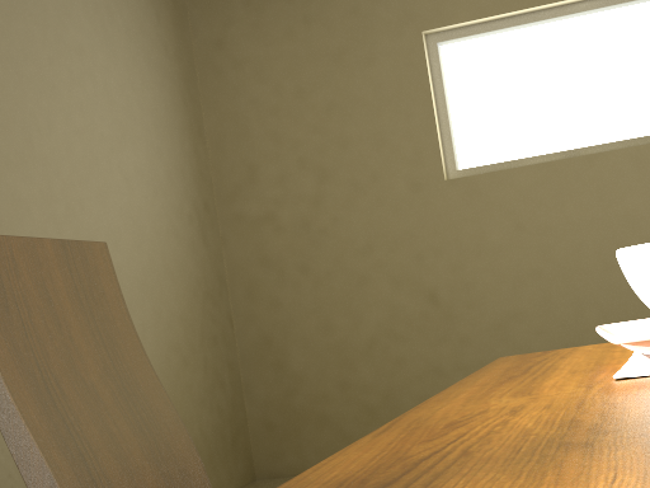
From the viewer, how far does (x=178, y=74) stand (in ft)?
21.1

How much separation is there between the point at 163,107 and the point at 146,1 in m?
0.58

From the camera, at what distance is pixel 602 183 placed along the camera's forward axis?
603 cm

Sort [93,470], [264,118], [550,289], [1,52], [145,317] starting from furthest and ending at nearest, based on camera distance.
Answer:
[264,118], [550,289], [145,317], [1,52], [93,470]

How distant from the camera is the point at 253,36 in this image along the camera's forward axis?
660 centimetres

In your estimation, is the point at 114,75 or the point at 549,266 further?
the point at 549,266

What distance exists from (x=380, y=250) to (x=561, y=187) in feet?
3.49

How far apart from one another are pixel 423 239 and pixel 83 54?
2128mm

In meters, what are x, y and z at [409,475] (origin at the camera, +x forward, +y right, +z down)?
(0.60, 0.05, 0.12)

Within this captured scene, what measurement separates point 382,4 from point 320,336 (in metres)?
1.91

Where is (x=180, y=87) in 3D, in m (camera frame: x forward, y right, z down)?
(6.43, -0.82, -0.89)

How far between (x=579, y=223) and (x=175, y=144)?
2241 millimetres

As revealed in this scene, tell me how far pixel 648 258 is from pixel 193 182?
18.0 ft

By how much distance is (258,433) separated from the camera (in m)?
6.54

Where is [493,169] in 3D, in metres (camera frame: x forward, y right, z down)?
(6.28, 0.94, -0.41)

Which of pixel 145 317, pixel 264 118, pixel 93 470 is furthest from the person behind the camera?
pixel 264 118

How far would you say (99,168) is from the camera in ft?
17.4

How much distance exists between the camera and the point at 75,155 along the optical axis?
509 centimetres

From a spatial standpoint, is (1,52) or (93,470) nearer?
(93,470)

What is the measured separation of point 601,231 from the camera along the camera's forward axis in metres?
6.02

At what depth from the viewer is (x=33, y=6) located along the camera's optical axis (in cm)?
495

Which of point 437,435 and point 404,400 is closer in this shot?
point 437,435

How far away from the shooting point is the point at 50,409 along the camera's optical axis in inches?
44.6
